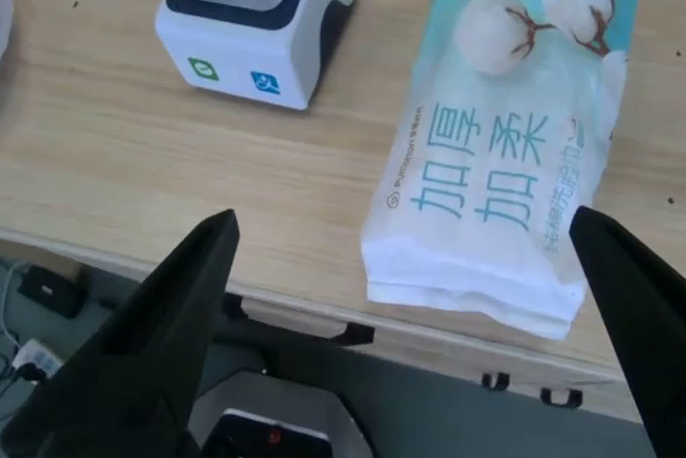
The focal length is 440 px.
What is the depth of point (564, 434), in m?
1.024
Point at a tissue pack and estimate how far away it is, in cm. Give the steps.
Location: (498, 173)
Edges: (398, 131), (603, 171)
Span in pixels = √((603 - 398)² + (171 - 131)²) = 209 px
Real span ≈ 10.3 cm
Distance from the camera = focal length × real span / span in pixels = 440 × 10.3 / 209 = 21.7 cm
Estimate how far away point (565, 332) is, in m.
0.198
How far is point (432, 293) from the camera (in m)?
0.215
